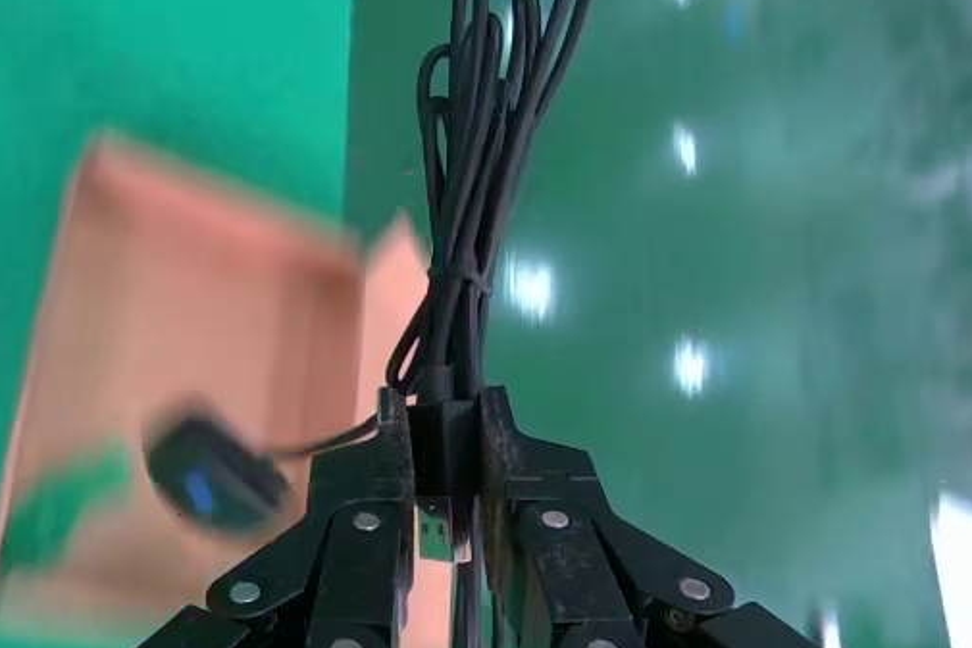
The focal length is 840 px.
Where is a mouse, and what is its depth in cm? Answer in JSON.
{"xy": [220, 481], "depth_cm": 45.5}
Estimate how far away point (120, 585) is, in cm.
41.1
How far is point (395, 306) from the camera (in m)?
0.551
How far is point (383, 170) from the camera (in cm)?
59.2
